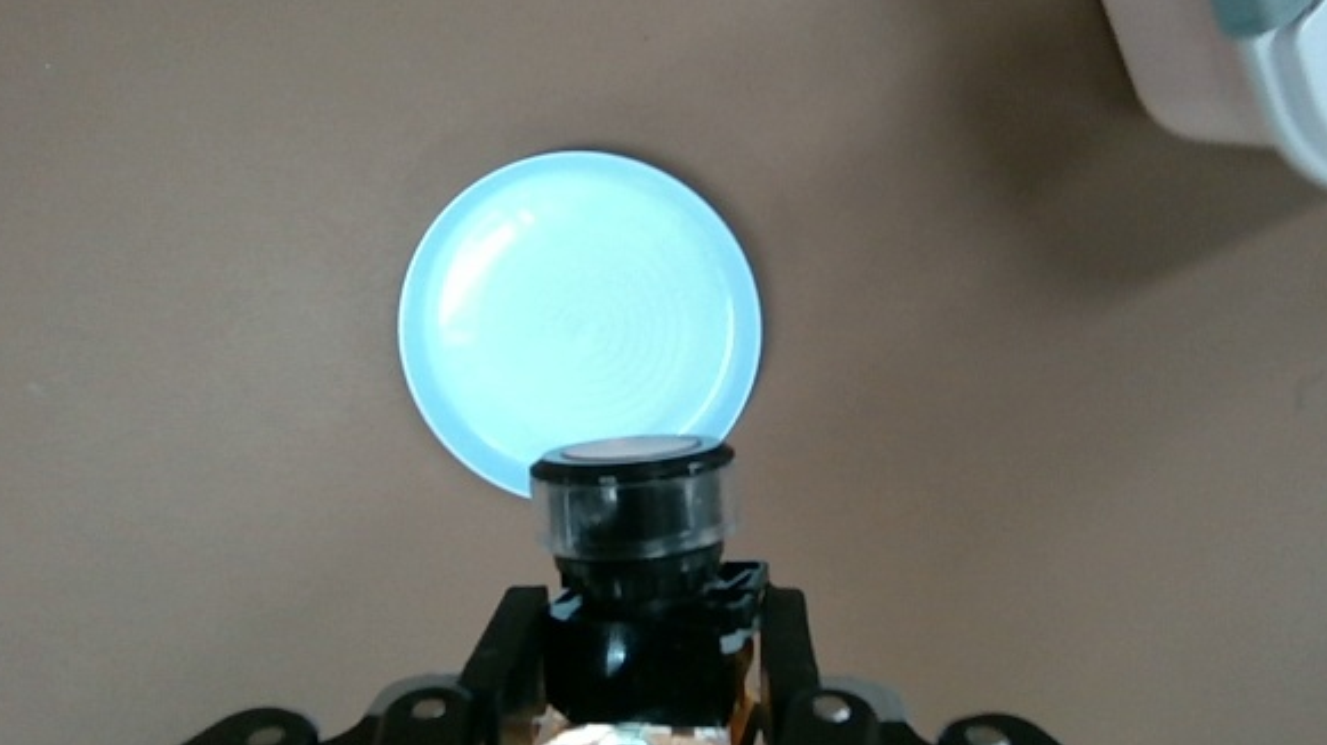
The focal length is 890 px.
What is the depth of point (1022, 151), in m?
0.470
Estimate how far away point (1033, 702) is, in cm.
53.8
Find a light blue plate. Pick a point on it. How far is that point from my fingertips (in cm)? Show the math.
Where the fingertips would meet: pixel (650, 669), depth ≈ 16.4 cm
Light blue plate: pixel (578, 302), depth ≈ 46.2 cm
Forward = object depth - fingertip depth = 46.2 - 16.4 = 29.8 cm
Right of the fingertips ≈ -5.6 cm
Down from the fingertips ≈ -7.9 cm
Straight-line distance = √(forward² + right² + down²) = √(29.8² + (-5.6)² + (-7.9)²) = 31.3 cm
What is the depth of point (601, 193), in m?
0.450
